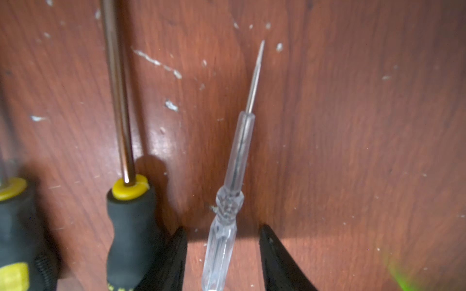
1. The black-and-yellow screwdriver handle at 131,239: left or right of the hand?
Left
